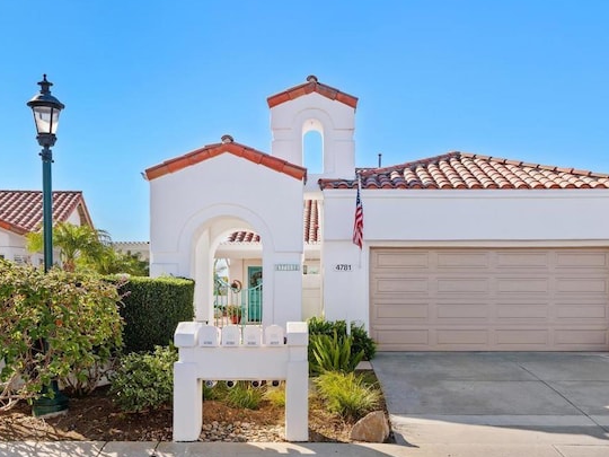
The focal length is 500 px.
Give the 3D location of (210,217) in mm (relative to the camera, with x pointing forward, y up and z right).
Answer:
(11122, 251, -2085)

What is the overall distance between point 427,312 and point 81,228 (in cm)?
1056

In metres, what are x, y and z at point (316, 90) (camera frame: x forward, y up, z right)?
(13.12, 3.62, 0.31)

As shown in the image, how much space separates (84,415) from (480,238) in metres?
8.61

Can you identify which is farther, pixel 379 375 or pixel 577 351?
pixel 577 351

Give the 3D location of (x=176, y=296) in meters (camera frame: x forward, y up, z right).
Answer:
(9.37, -1.26, -2.38)

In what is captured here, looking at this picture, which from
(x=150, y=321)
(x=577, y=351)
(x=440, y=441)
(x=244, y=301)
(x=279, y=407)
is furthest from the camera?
(x=244, y=301)

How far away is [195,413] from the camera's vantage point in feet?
19.9

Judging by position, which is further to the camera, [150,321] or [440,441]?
[150,321]

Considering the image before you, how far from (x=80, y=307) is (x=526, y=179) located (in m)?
9.82

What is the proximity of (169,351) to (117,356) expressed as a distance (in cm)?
131

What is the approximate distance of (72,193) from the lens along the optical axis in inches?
1030

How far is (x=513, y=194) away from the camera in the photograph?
36.9ft

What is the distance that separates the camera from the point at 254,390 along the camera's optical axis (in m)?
7.47

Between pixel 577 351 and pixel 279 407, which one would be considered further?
pixel 577 351

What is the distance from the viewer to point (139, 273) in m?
17.5

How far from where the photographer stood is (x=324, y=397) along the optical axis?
7446 millimetres

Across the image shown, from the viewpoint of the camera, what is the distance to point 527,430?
6395mm

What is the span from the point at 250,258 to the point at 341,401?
14.1 meters

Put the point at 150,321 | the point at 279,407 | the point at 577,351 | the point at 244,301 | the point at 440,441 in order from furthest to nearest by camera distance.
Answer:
the point at 244,301, the point at 577,351, the point at 150,321, the point at 279,407, the point at 440,441

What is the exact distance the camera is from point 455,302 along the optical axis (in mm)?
11462

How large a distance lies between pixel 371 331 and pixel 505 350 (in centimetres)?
311

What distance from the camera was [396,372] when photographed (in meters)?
9.40
